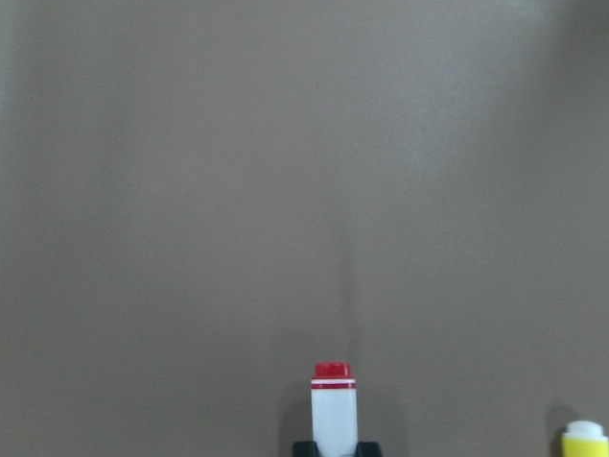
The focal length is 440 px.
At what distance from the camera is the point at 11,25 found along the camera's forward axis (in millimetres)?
217

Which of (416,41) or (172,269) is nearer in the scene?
(172,269)

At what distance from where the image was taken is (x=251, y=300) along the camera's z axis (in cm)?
18.2

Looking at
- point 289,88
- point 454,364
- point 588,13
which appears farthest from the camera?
point 588,13

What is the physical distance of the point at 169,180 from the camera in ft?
0.645

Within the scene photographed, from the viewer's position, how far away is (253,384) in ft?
0.561

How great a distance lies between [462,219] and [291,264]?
7.9cm

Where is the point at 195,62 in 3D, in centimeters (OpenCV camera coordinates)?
(-5.3, -8.1, 21.7)

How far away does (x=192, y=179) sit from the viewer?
7.77 inches

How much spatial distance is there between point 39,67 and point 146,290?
4.80 inches

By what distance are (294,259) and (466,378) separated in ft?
0.273

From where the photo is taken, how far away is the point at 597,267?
193mm

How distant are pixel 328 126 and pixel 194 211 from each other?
0.074 m

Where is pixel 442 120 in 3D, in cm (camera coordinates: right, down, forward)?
(6.7, -5.2, 21.5)

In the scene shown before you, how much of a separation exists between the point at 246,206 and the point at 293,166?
2.9 cm

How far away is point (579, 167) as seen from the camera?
210 mm

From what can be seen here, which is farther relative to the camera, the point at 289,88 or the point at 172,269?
the point at 289,88

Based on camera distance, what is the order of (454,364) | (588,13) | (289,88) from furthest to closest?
(588,13), (289,88), (454,364)

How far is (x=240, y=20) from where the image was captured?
0.742ft

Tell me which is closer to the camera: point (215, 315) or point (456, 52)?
point (215, 315)

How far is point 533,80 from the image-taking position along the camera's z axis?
226mm

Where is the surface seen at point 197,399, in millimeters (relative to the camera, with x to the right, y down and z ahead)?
(-41, 65, 169)

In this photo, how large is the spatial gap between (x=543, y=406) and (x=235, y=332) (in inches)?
4.88
